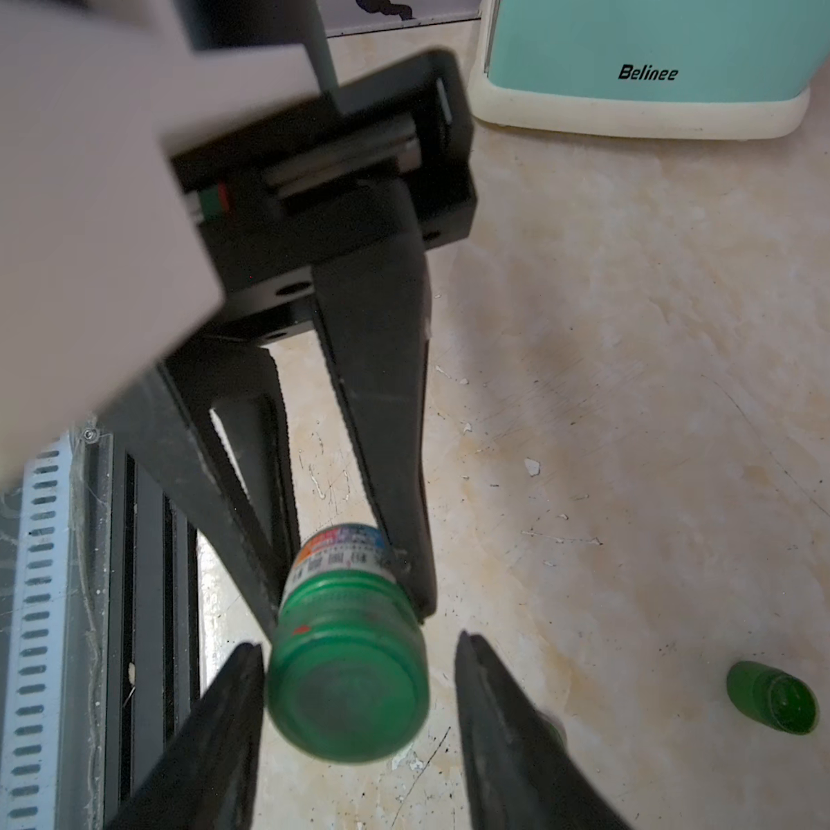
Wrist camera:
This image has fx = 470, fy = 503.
Straight-line distance, gripper fingertips to the green paint jar at (347, 672)? Roughly is fine.
Answer: Approx. 6 mm
